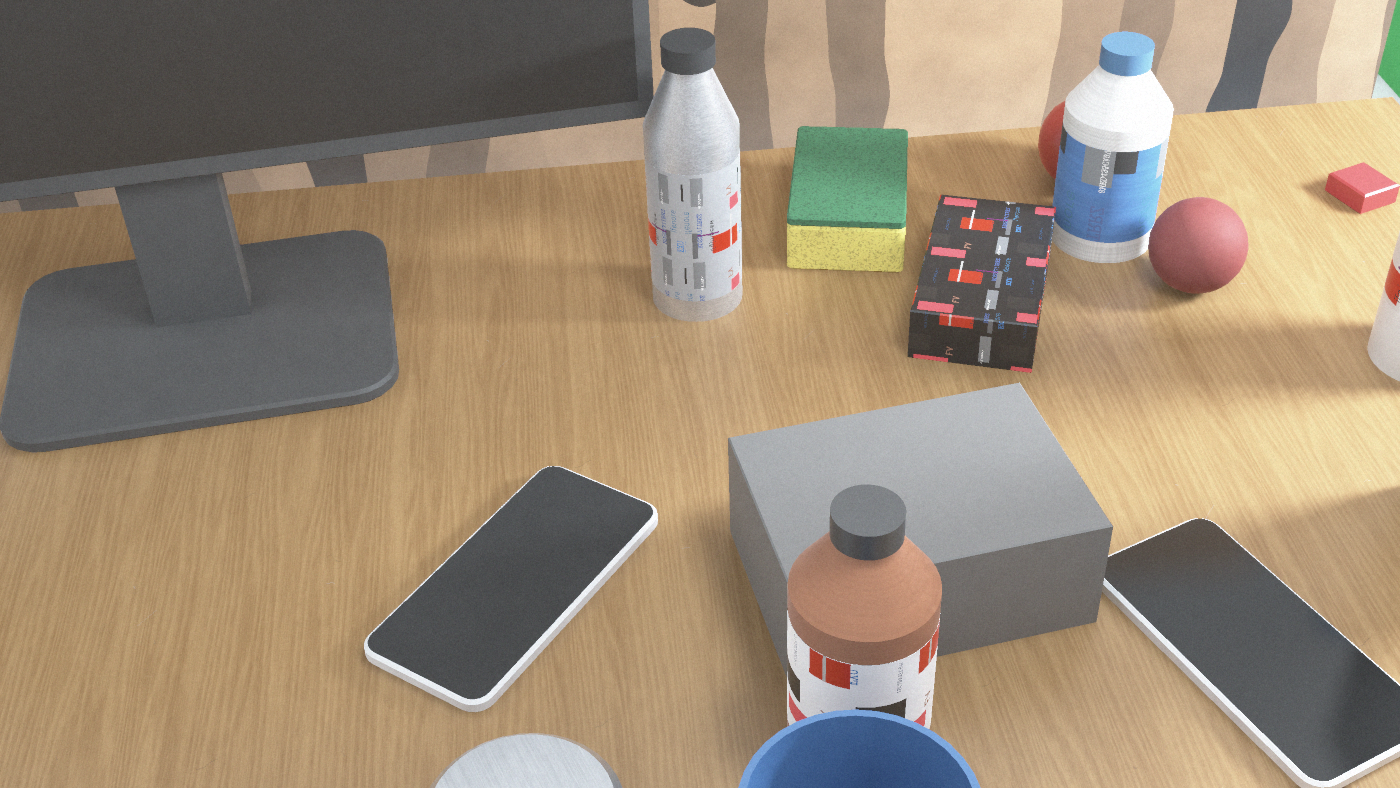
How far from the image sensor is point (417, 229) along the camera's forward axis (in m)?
1.07

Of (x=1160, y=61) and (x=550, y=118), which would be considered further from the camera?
(x=1160, y=61)

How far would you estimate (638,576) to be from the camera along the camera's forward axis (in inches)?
32.20

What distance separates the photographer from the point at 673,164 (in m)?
0.91

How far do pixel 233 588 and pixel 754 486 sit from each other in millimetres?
267

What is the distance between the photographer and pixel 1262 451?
875 millimetres

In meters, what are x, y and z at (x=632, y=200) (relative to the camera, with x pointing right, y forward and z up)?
(-0.044, 1.085, 0.127)

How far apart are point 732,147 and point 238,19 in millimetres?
271

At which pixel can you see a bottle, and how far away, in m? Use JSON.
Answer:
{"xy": [863, 614], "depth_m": 0.652}

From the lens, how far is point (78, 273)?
1021 millimetres

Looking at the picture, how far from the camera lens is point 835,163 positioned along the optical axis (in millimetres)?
1040

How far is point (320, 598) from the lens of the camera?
81.3 centimetres

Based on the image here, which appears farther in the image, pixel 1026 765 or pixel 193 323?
pixel 193 323

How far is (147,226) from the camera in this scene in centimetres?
93.3

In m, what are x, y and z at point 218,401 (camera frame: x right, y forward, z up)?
(-0.268, 0.919, -0.004)

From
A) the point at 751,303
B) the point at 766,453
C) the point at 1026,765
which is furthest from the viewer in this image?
the point at 751,303

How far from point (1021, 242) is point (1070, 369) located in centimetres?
8.8

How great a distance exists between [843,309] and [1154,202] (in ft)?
0.66
